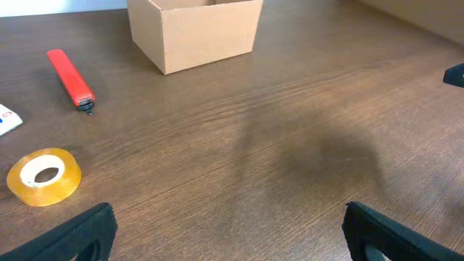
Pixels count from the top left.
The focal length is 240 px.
Question: How should the jaws travel relative to themselves to get to the box @ [191, 32]?
1) 2.5 in right / 1.9 in down / 12.5 in forward 2) 2.5 in right / 1.9 in up / 12.5 in forward 3) 2.5 in left / 1.9 in up / 12.5 in forward 4) 2.5 in left / 1.9 in down / 12.5 in forward
Answer: 3) 2.5 in left / 1.9 in up / 12.5 in forward

Question: How much left-right adjustment before the fingers are lined up with the tape roll?
1) 6.8 in left 2) 6.8 in right
Answer: 1) 6.8 in left

